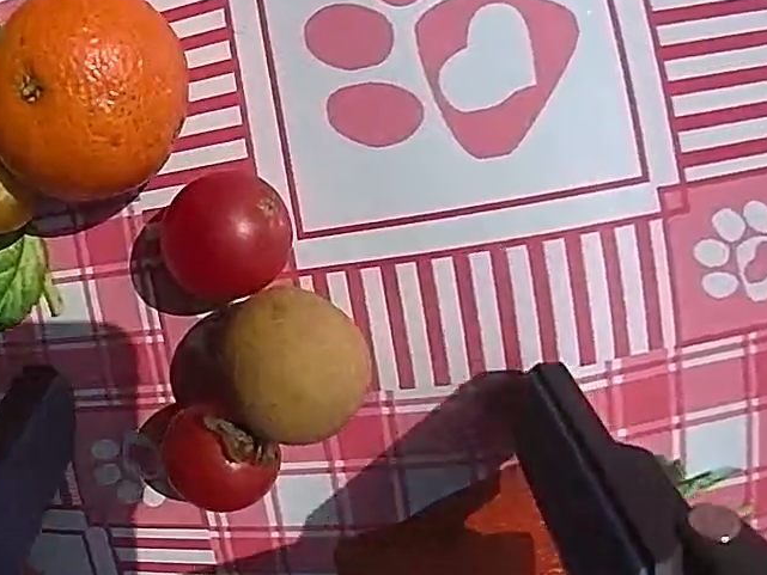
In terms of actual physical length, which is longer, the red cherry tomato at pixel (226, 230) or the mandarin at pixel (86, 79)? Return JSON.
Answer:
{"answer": "mandarin"}
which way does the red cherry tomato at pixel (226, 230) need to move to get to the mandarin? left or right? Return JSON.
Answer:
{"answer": "left"}
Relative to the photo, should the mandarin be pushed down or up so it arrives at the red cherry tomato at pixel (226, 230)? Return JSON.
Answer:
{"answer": "down"}
